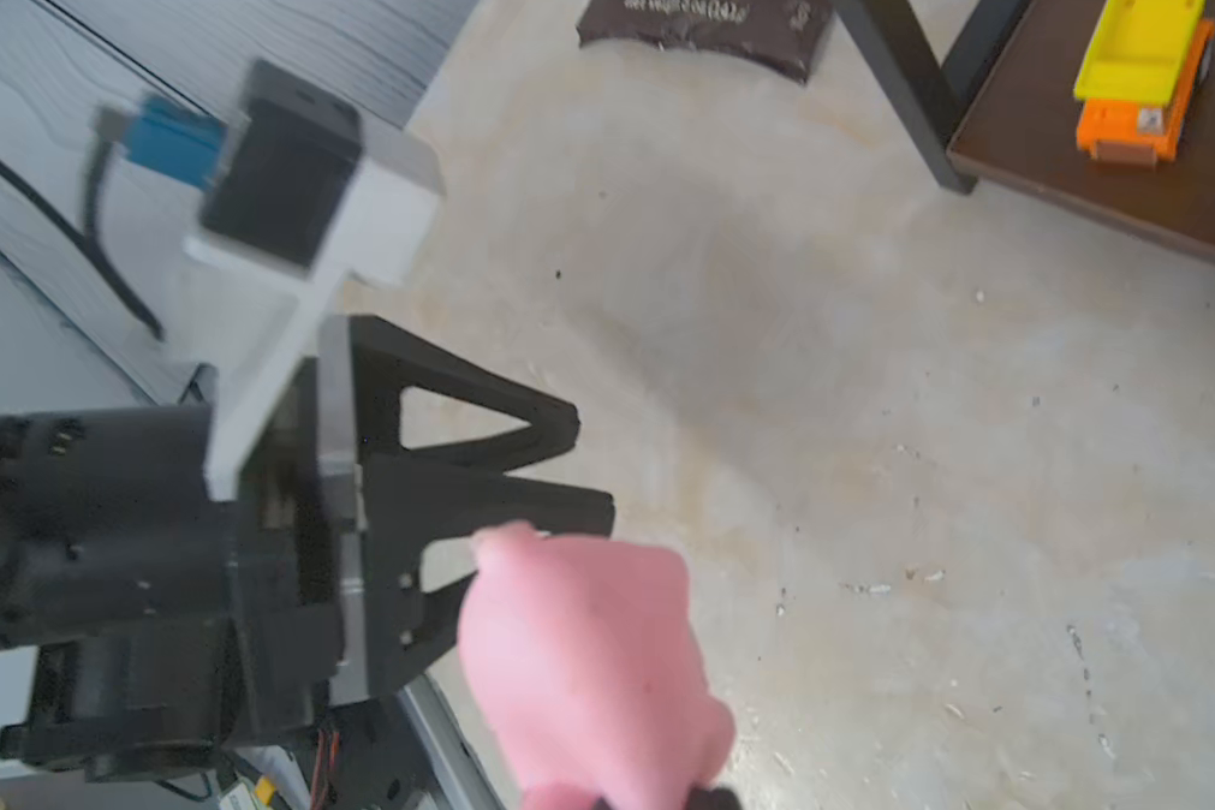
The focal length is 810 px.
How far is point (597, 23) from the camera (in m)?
0.466
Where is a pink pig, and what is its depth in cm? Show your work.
Position in the image: (579, 653)
Endpoints: (505, 755), (718, 701)
Size in the image = √((718 − 505)² + (755 − 701)²) = 220 px
Physical size ≈ 2.6 cm
Distance from the camera = focal length × physical size ÷ size in the image = 810 × 2.6 ÷ 220 = 9.6 cm
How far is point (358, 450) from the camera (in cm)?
21.9
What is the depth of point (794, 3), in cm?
38.6
